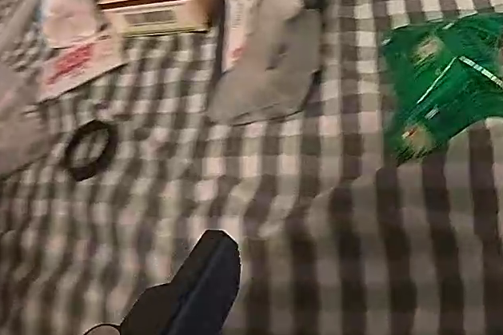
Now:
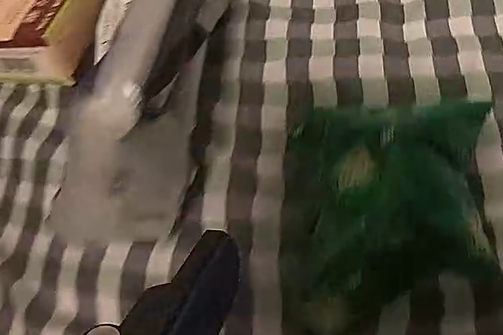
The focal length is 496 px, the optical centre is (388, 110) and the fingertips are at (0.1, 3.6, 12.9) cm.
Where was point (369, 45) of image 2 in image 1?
out of view
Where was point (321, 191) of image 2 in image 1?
[406, 63]
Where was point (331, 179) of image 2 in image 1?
[413, 54]
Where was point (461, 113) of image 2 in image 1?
[493, 18]
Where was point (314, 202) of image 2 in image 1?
[402, 71]
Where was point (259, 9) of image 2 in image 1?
out of view
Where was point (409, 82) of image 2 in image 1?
[457, 11]
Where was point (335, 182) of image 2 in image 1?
[416, 56]
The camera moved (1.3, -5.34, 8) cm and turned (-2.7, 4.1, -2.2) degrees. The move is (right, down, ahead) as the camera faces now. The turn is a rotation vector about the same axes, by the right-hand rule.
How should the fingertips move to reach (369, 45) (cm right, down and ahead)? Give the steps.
In image 1: out of view, so can't triangulate
Estimated depth ≈ 18.8 cm
Right of the camera = (x − centre x) × depth ÷ focal length = (369 − 388) × 18.8 ÷ 496 = -0.7 cm
Down from the camera = (y − centre y) × depth ÷ focal length = (45 − 110) × 18.8 ÷ 496 = -2.5 cm
Offset = (right, down, depth) − fingertips = (-0.7, -2.5, 18.8) − (0.1, 3.6, 12.9) = (-0.8, -6.1, 5.9) cm
Between the fingers? no
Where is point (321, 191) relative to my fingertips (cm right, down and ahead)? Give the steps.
In image 1: (406, 63)
Lens distortion: small
Without the rotation = (406, 63) rotated by (2.7, -4.1, 2.2) degrees = (373, 39)
Parallax in y = 39 − 191 = -152 px
Pixels from centre = 39 − 110 = -71 px
Depth = (focal length × move down − pixels from centre × move ahead) ÷ parallax = (496 × (-5.34) − (-71) × 8) ÷ (-152) = (-2648.64 − (-568)) ÷ (-152) = -2080.64 ÷ (-152) = 13.7 cm
Right of the camera = (x − centre x) × depth ÷ focal length = (321 − 388) × 13.7 ÷ 496 = -1.9 cm
Down from the camera = (y − centre y) × depth ÷ focal length = (191 − 110) × 13.7 ÷ 496 = 2.2 cm
Offset = (right, down, depth) − fingertips = (-1.9, 2.2, 13.7) − (0.1, 3.6, 12.9) = (-2.0, -1.4, 0.8) cm
Between the fingers? maybe
